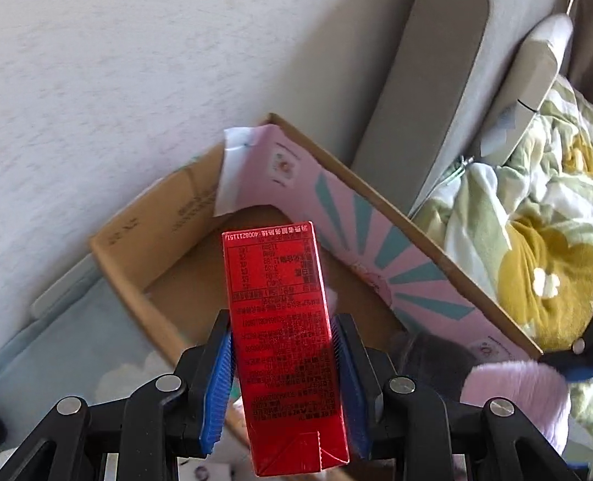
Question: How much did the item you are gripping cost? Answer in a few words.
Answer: Can't tell from the photo.

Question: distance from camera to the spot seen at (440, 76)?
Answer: 379 mm.

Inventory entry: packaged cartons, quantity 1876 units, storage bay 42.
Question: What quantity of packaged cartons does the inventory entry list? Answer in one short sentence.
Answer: The entry lists 1876 units.

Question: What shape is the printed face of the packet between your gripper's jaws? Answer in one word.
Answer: Rectangular.

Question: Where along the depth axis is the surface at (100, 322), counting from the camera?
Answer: 260 mm.

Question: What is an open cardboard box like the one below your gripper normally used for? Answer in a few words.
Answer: Storing or shipping things.

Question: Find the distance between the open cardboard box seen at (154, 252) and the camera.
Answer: 259 mm.

